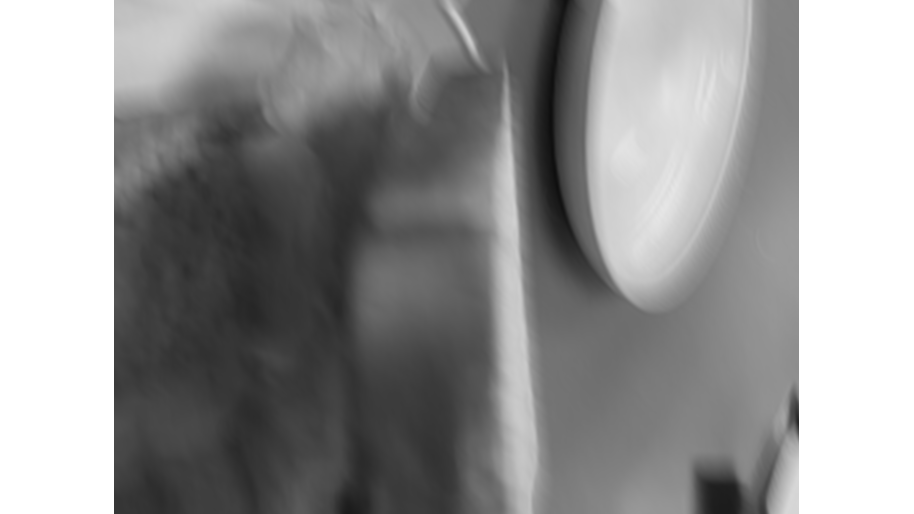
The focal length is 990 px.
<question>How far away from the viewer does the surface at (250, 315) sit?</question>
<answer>~23.7 centimetres</answer>
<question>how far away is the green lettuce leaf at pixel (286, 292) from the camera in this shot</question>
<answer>~22.4 centimetres</answer>
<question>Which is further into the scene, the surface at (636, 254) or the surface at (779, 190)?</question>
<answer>The surface at (779, 190)</answer>
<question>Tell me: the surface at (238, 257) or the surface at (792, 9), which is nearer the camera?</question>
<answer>The surface at (238, 257)</answer>
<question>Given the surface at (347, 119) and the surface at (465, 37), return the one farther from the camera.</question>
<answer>The surface at (465, 37)</answer>
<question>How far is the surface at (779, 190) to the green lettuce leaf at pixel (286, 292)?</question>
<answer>~59.4 centimetres</answer>
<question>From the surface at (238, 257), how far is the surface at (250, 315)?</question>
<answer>~1.5 centimetres</answer>
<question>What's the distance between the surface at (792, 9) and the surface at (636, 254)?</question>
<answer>~32.2 centimetres</answer>
